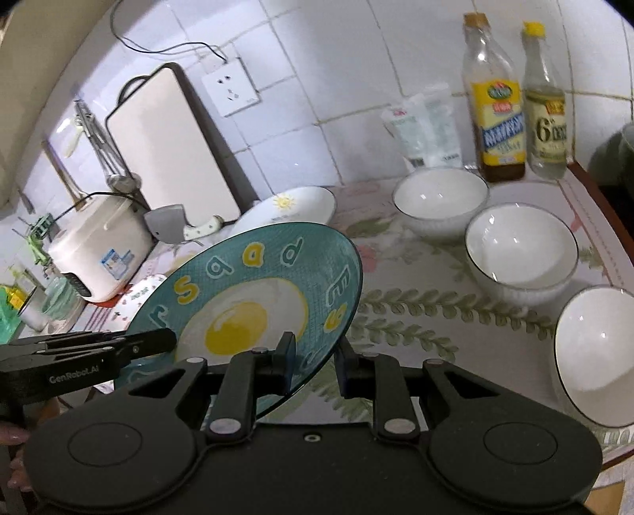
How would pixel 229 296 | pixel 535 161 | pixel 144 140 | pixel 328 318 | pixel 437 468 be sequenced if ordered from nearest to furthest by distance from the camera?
1. pixel 437 468
2. pixel 328 318
3. pixel 229 296
4. pixel 535 161
5. pixel 144 140

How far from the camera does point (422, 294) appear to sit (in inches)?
12.15

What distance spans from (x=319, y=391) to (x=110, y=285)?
1.967 ft

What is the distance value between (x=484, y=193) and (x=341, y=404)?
282 millimetres

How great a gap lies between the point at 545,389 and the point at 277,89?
0.55 metres

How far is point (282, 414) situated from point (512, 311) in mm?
253

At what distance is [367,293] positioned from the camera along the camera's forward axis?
34.1 centimetres

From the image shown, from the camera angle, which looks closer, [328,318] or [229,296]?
[328,318]

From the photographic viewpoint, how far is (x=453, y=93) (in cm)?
35.5

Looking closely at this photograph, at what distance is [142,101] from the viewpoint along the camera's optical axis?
46.2 centimetres

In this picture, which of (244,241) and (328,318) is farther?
(244,241)

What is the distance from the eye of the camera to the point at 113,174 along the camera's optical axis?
1.870 ft

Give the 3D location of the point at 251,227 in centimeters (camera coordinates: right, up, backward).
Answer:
(-10.9, 8.6, -52.4)

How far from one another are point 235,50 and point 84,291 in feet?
2.12

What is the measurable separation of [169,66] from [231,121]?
6.86 inches

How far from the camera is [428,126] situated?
384 millimetres

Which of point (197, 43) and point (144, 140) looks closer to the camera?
point (197, 43)

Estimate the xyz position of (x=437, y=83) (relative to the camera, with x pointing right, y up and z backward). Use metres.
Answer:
(0.192, 0.293, -0.353)

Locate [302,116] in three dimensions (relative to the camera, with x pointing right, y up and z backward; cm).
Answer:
(-1.6, 27.5, -46.1)

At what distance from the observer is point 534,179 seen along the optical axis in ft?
1.15

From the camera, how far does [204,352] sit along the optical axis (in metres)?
0.19

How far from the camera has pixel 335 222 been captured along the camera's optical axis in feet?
1.53

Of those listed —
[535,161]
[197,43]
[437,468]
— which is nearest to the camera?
[437,468]
